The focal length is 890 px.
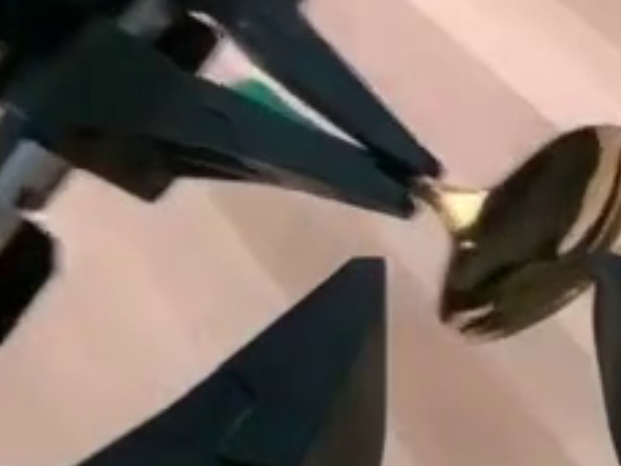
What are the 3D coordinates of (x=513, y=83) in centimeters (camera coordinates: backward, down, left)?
(-40.7, -7.1, -9.6)

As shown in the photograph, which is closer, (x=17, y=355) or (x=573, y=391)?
(x=573, y=391)

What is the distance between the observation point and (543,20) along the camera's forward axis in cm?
41.2

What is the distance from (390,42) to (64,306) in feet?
0.695

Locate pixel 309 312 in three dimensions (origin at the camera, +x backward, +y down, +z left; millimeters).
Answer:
(-90, 8, 0)

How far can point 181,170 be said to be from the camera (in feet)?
0.720

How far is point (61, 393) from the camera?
1.483 feet

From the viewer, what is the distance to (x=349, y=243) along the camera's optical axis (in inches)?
16.33

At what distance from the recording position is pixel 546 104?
39.7cm

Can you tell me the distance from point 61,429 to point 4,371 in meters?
0.050

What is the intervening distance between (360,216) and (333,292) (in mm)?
324

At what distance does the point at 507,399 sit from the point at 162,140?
0.218m

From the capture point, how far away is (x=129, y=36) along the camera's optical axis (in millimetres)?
196

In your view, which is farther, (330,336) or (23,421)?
(23,421)

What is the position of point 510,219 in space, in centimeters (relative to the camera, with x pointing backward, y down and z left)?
(-15.2, -0.2, -3.5)

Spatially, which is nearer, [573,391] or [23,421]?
[573,391]

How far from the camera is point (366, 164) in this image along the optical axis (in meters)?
0.190

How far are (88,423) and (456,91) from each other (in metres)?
0.233

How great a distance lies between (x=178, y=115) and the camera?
0.645 feet

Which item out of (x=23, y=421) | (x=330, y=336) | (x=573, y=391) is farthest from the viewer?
(x=23, y=421)

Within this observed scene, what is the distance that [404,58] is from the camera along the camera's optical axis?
0.437 meters

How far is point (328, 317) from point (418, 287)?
0.311 meters

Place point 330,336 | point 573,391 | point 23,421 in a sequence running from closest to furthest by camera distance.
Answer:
1. point 330,336
2. point 573,391
3. point 23,421
